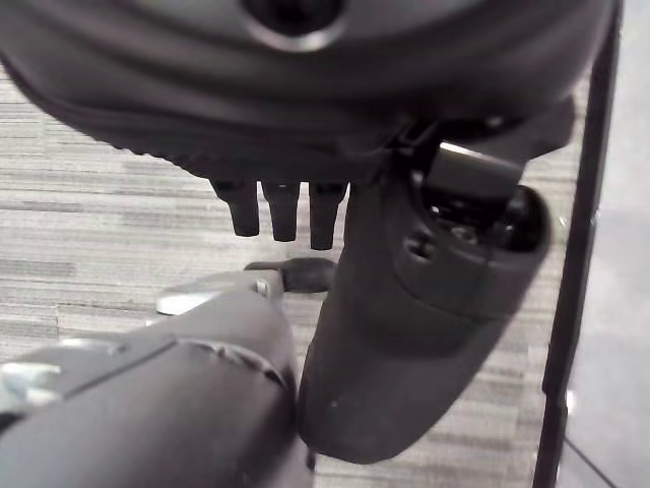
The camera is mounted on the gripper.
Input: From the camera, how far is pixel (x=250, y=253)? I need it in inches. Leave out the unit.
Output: 25.0
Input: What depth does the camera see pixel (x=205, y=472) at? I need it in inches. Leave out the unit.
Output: 4.3
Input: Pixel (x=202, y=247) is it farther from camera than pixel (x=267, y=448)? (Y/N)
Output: Y
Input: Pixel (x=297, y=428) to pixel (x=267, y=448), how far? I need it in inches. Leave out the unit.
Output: 0.9
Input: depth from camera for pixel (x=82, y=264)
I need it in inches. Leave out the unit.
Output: 25.7
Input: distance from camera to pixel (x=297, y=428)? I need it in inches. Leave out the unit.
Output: 5.2
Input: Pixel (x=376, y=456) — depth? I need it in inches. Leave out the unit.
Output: 4.8
